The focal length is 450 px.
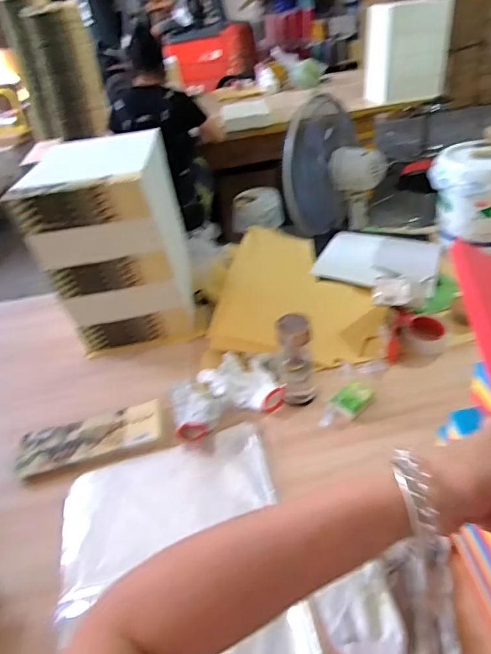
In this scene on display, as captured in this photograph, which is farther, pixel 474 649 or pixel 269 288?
pixel 269 288

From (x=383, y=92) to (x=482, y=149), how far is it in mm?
1485

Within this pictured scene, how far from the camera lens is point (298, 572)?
11.25 inches

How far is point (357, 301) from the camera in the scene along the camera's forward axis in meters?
1.11

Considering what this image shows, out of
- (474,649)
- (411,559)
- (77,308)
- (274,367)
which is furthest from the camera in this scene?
(77,308)

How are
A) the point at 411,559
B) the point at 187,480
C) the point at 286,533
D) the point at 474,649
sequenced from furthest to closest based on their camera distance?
the point at 187,480, the point at 411,559, the point at 474,649, the point at 286,533

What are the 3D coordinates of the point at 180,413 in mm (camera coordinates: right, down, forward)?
(-128, 171, 932)

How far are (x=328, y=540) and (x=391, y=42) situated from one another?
103.21 inches

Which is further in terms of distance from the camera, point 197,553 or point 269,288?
point 269,288

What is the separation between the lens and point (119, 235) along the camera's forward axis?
976mm

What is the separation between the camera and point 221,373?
97.1 centimetres

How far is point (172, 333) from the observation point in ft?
3.72

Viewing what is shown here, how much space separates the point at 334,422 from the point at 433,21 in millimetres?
2310

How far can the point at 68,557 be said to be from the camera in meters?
0.75

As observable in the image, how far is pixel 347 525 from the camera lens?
0.908 feet

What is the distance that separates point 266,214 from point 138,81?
2.862ft

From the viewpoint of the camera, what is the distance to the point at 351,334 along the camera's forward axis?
40.72 inches

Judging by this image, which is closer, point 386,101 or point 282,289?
point 282,289

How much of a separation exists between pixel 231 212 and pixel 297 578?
8.121 ft

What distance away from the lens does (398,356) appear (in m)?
0.94

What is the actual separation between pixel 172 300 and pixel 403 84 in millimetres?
2059

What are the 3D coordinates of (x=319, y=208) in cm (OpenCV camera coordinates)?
(23.5, -37.7, 139.4)

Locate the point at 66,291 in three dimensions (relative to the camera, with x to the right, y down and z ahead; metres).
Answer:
(-0.388, -0.080, 1.025)
